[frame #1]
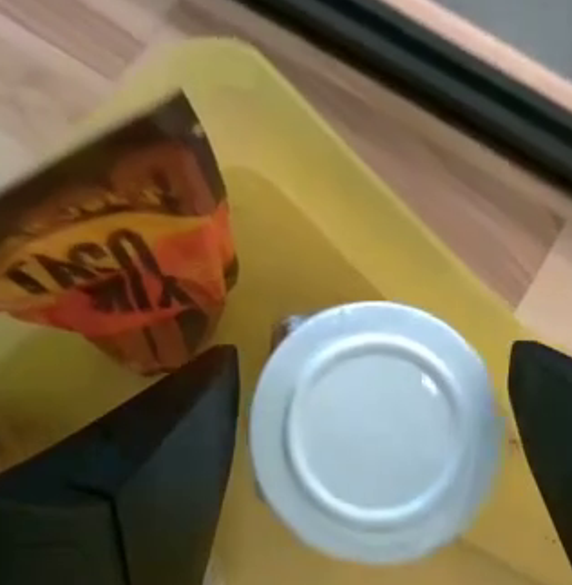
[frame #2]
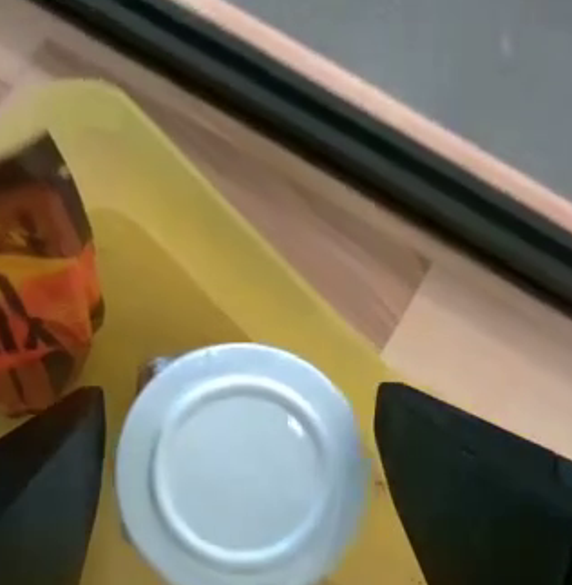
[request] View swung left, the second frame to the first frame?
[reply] Yes
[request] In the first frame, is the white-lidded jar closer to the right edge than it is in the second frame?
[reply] Yes
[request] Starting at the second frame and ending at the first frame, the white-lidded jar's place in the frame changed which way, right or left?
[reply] Right
